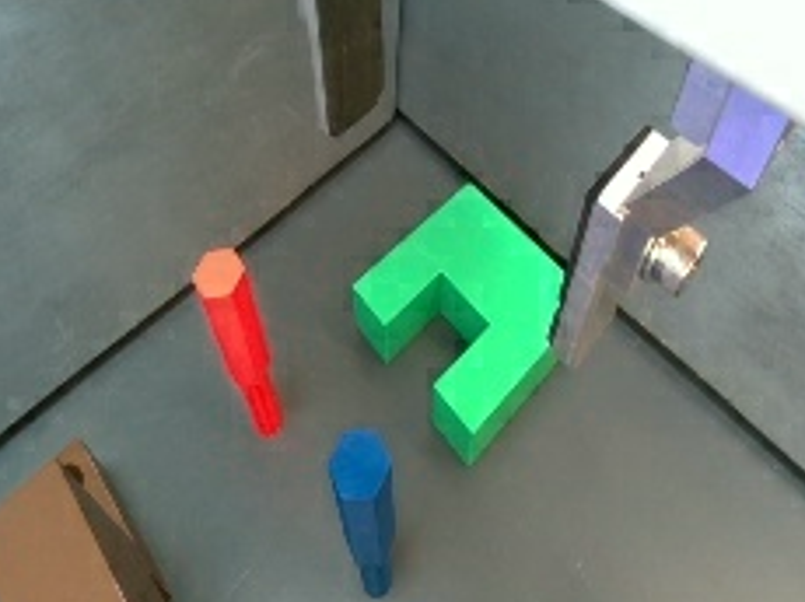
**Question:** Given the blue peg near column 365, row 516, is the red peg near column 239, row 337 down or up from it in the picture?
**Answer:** up

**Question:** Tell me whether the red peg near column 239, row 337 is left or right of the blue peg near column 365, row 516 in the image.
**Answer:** left

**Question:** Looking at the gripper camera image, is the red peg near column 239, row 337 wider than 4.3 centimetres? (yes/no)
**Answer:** no

